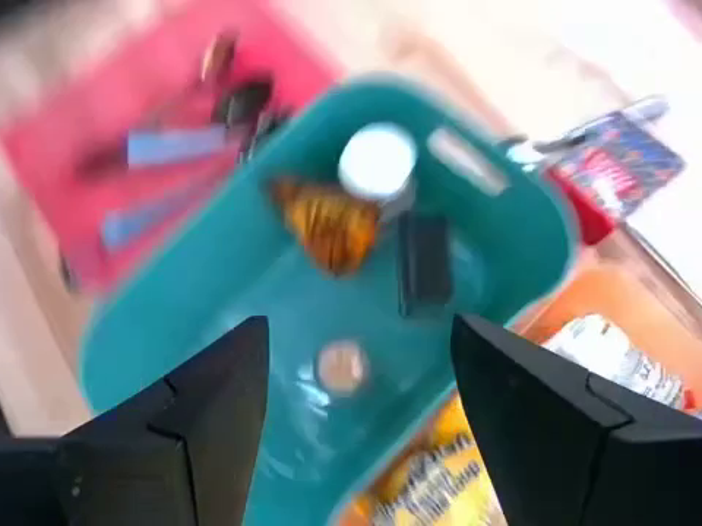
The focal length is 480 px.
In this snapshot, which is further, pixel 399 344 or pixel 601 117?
pixel 601 117

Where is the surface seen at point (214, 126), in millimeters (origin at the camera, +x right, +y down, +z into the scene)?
(-129, -128, 440)

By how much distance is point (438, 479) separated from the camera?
307 millimetres

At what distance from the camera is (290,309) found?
38.8 cm

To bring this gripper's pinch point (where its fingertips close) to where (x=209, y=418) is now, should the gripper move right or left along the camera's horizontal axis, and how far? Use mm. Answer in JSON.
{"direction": "left", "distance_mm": 24}

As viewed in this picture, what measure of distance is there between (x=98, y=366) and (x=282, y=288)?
153 millimetres

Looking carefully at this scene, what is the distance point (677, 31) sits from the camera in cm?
44.2

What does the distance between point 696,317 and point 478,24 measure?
316 mm

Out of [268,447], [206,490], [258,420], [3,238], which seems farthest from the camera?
[3,238]

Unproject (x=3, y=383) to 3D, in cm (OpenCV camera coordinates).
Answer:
(-29.6, 10.3, 38.8)

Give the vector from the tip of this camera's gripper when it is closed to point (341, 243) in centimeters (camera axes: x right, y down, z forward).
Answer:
(-1.1, -3.1, 19.8)

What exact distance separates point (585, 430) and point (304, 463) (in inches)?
12.75

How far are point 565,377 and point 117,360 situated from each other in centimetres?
29.7

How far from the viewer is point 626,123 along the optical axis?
0.370 meters

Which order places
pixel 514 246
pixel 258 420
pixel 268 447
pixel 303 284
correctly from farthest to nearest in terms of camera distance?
pixel 303 284
pixel 268 447
pixel 514 246
pixel 258 420

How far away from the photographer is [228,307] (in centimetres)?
38.4

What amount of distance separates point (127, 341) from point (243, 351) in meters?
0.263

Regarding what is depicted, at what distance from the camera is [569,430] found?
6.6 cm

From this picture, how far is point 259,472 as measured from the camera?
35.4 centimetres

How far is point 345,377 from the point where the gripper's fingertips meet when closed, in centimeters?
21.3

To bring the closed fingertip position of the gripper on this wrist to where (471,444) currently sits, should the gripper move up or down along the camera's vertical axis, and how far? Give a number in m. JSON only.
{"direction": "down", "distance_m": 0.097}

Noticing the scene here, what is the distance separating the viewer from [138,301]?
0.298 meters

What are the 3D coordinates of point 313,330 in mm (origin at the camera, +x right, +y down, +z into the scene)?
(-31, 54, 382)

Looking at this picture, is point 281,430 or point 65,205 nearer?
point 281,430

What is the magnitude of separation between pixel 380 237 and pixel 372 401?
13.2cm

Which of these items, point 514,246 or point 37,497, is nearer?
point 37,497

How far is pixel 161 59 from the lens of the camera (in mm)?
471
